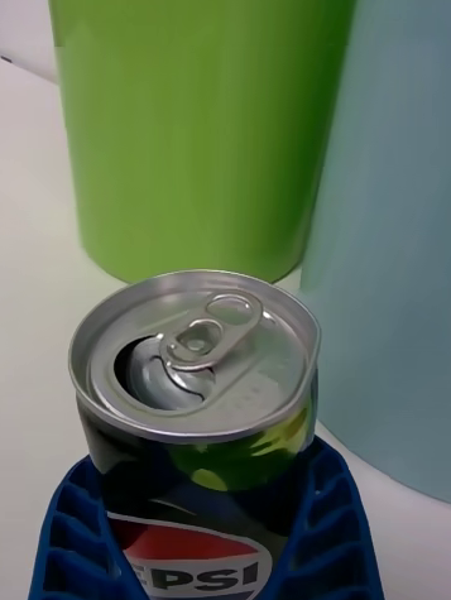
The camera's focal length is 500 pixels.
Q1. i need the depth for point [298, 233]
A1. 27.4 cm.

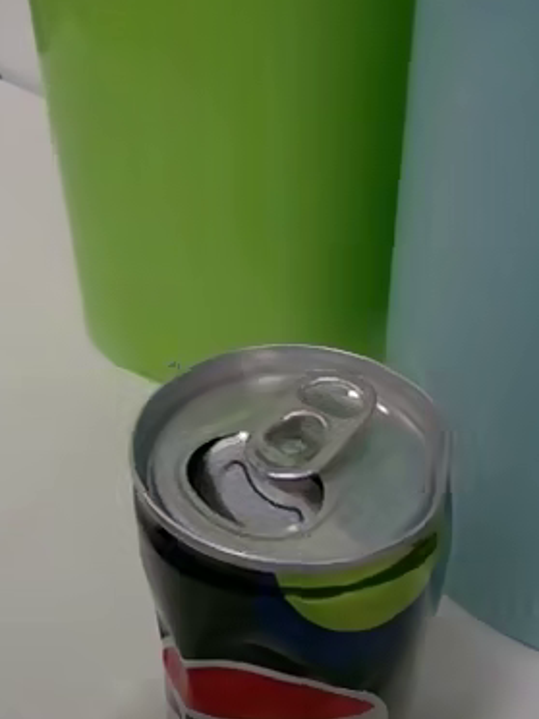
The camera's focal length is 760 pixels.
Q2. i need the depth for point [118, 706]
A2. 19.1 cm.

